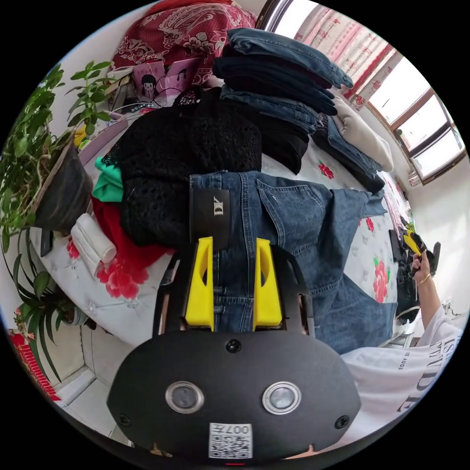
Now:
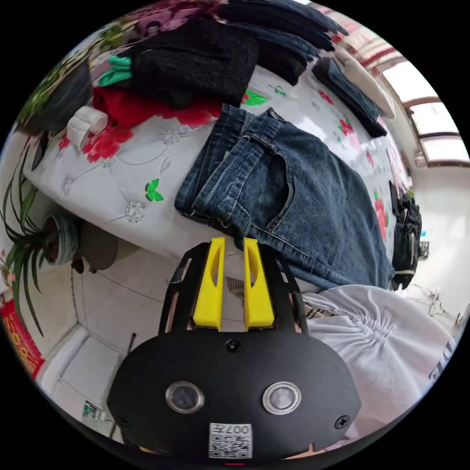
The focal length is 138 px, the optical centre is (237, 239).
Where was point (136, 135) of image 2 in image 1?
[152, 277]
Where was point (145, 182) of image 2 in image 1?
hidden
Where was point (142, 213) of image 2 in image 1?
hidden
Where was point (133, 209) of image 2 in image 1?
hidden
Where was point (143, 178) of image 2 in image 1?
hidden
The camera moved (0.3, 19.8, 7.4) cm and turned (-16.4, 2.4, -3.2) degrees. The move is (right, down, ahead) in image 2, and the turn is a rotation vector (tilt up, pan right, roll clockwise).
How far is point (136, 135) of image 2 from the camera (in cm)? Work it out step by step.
In image 1: (152, 277)
Lens distortion: too large to triangulate
Estimated depth ≈ 17.5 cm
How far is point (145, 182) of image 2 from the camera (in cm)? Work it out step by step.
In image 1: hidden, so can't triangulate
Estimated depth ≈ 18.9 cm
